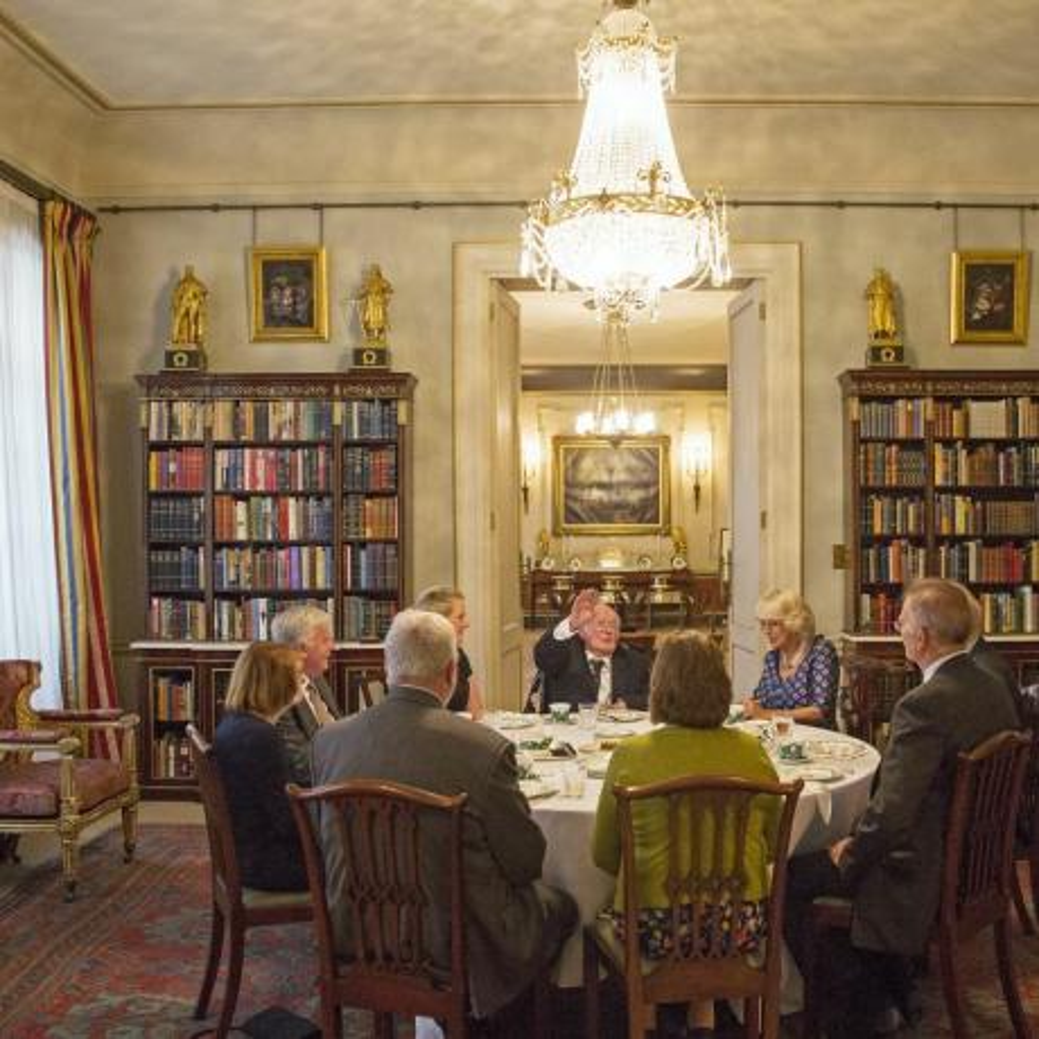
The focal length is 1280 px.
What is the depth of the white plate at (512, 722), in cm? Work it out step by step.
Edges: (482, 720), (541, 722)
Actual span ≈ 22.3 cm
Apparent span = sqrt((541 - 482)^2 + (722 - 720)^2) = 59 px
Depth = focal length * actual span / apparent span = 1280 * 22.3 / 59 = 483.8 cm
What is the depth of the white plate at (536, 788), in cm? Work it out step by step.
Edges: (520, 788), (559, 789)
Actual span ≈ 11.3 cm
Apparent span = sqrt((559 - 520)^2 + (789 - 788)^2) = 39 px
Depth = focal length * actual span / apparent span = 1280 * 11.3 / 39 = 370.9 cm
